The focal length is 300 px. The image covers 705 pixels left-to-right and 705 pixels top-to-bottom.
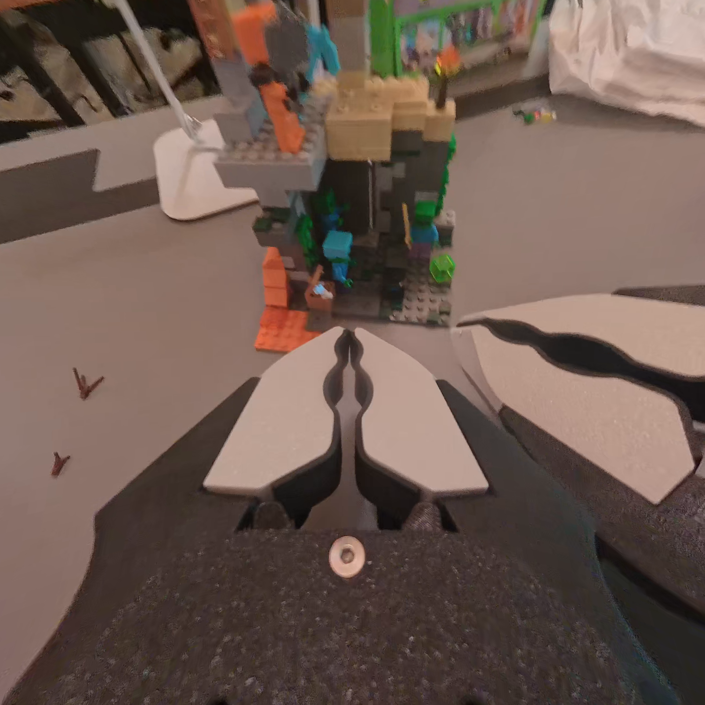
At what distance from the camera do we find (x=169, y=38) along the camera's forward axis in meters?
1.530

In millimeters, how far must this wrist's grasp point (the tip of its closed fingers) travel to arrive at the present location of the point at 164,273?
190

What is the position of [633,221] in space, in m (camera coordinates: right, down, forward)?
(0.220, -0.103, 0.232)

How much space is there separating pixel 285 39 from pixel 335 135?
0.174 feet

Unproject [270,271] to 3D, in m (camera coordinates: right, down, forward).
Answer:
(-0.056, -0.055, 0.200)

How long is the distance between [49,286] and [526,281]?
37.8 cm

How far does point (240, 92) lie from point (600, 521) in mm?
208

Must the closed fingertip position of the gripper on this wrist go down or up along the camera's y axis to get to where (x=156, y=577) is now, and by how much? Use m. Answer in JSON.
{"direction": "down", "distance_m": 0.044}

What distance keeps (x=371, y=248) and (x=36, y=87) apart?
1947 mm

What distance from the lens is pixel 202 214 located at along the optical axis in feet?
0.878

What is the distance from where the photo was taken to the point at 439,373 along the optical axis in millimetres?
186

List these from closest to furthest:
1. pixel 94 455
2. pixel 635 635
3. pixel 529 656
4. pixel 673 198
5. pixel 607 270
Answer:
1. pixel 529 656
2. pixel 635 635
3. pixel 94 455
4. pixel 607 270
5. pixel 673 198

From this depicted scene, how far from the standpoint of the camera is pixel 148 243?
261mm

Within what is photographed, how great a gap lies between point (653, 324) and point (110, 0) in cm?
177.9

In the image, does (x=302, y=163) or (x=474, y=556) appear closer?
(x=474, y=556)

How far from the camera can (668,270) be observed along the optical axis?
0.682 feet

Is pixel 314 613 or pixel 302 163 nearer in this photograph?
pixel 314 613

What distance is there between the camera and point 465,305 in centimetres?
20.8

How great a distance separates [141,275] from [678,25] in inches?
22.84

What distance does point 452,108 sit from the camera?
0.540ft

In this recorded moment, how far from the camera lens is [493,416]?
172 mm

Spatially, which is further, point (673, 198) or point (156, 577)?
point (673, 198)

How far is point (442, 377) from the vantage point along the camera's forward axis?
0.184 meters

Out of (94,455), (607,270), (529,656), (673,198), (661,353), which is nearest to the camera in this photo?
(529,656)

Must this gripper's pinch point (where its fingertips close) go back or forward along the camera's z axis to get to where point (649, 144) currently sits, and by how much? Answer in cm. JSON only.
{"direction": "forward", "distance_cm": 13.0}

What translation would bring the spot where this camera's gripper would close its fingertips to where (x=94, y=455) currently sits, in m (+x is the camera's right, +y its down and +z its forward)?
(-0.153, 0.071, 0.033)

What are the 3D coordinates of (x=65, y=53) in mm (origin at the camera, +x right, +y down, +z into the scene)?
(-2312, -2415, 2386)
